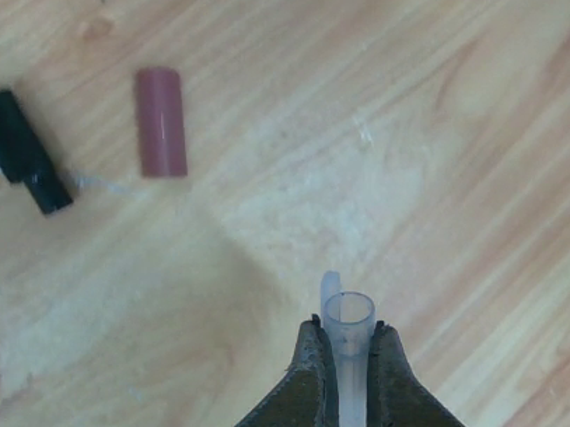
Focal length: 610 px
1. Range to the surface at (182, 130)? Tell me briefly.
18.3 centimeters from the camera.
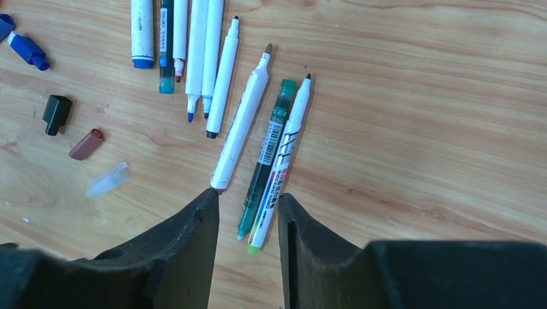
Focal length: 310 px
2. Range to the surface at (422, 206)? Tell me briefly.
20.3 centimeters from the camera.
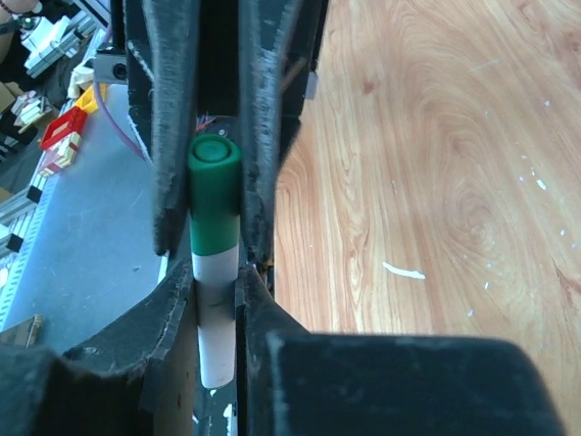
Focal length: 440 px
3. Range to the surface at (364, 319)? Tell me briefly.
32.8 centimeters from the camera.
